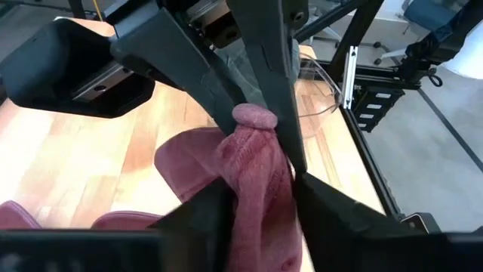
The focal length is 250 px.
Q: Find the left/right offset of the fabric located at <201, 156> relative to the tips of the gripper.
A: 3.0 centimetres to the left
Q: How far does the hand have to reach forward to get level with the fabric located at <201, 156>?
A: About 0.9 centimetres
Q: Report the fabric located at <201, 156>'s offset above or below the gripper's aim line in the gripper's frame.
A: 0.9 centimetres up
